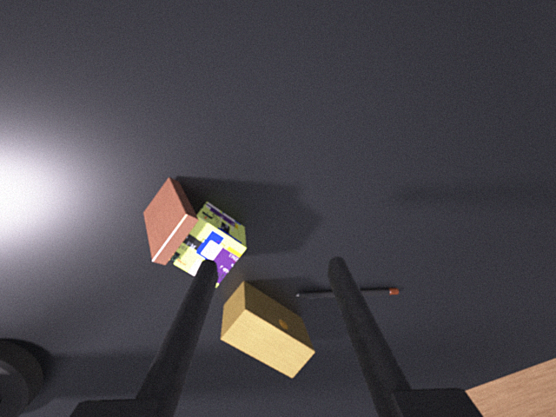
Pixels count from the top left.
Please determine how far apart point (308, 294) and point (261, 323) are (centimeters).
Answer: Approx. 7 centimeters.
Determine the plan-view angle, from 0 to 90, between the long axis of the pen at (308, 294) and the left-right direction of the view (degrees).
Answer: Approx. 3 deg.
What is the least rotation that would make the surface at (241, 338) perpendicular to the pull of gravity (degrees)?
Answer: Approx. 0 deg.
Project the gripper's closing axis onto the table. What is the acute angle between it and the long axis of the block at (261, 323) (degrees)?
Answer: Approx. 40 deg.
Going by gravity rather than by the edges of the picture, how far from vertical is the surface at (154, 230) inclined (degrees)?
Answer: Approx. 28 deg.
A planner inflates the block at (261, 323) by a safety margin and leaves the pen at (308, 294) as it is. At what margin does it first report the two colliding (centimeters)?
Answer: Approx. 2 centimeters.
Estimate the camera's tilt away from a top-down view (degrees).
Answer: Approx. 15 deg.
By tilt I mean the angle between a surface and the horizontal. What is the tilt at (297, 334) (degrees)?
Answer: Approx. 89 deg.
